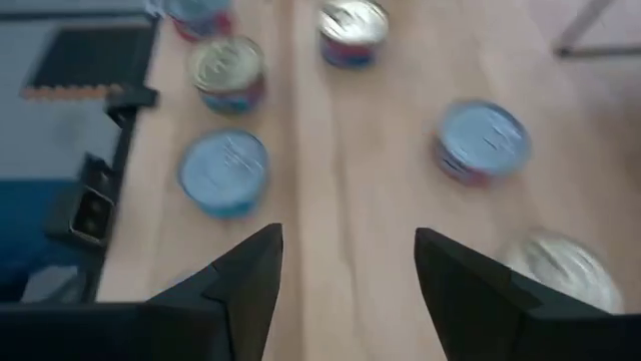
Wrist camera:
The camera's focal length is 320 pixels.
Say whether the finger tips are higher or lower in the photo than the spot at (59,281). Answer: higher
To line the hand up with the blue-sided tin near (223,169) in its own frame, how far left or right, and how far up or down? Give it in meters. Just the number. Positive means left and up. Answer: 0.104, -0.041
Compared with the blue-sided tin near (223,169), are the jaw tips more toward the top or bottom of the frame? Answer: bottom
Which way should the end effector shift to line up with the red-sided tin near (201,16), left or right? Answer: left
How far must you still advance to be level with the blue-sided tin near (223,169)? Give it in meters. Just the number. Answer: 0.194
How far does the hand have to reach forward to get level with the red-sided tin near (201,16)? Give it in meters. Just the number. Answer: 0.348
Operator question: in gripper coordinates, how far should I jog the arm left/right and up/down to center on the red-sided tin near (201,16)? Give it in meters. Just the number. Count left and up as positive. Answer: 0.160, 0.108
